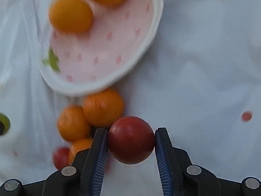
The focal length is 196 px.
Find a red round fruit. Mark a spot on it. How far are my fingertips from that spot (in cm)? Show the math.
Where the fingertips would meet: pixel (133, 139), depth ≈ 12.9 cm
Red round fruit: pixel (131, 140), depth ≈ 11.6 cm
Forward = object depth - fingertip depth = 11.6 - 12.9 = -1.3 cm
Right of the fingertips ≈ -0.1 cm
Down from the fingertips ≈ -0.3 cm
Distance = √(forward² + right² + down²) = √((-1.3)² + (-0.1)² + (-0.3)²) = 1.3 cm
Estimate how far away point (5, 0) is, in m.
0.385
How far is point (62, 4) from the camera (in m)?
0.231
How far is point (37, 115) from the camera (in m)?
0.260
